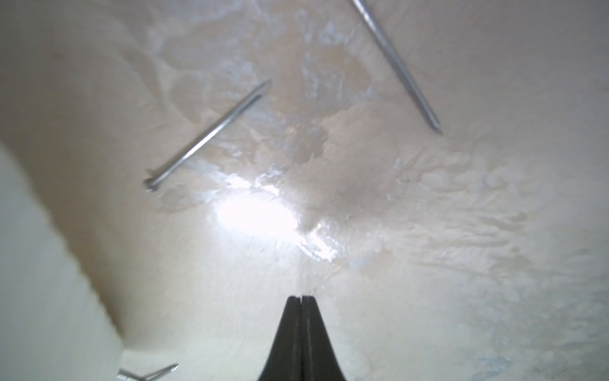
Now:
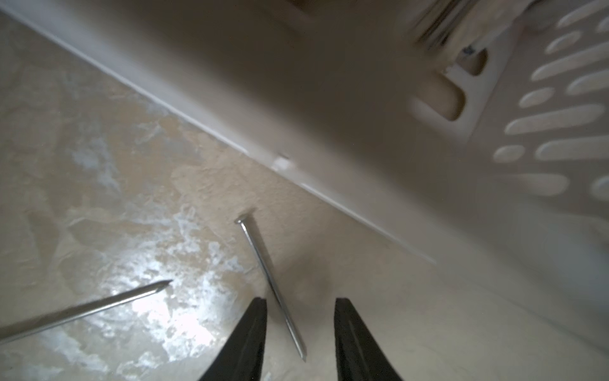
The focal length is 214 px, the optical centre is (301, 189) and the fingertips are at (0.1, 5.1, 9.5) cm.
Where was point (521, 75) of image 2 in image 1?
out of view
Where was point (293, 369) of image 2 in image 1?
[426, 148]
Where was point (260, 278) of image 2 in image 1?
[366, 43]
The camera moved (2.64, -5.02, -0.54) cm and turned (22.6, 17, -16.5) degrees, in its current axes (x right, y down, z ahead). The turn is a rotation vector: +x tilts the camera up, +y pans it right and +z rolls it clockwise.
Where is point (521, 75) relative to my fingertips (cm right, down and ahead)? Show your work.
In image 1: out of view, so can't triangulate
Depth by eye ≈ 9.9 cm
Right of the camera ≈ 10.2 cm
Down from the camera ≈ -4.9 cm
From the fingertips = (right, down, depth) - fingertips = (10.2, -4.9, 9.9) - (0.1, 5.1, 9.5) = (10.1, -10.0, 0.4) cm
Would the fingertips close on that exact spot? no
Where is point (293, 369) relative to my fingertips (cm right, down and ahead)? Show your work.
In image 1: (426, 148)
Lens distortion: small, but non-square pixels can throw off triangulation
Depth by eye ≈ 10.9 cm
Right of the camera ≈ -0.4 cm
Down from the camera ≈ 8.6 cm
From the fingertips = (right, down, depth) - fingertips = (-0.4, 8.6, 10.9) - (0.1, 5.1, 9.5) = (-0.5, 3.5, 1.4) cm
Would the fingertips close on that exact spot? no
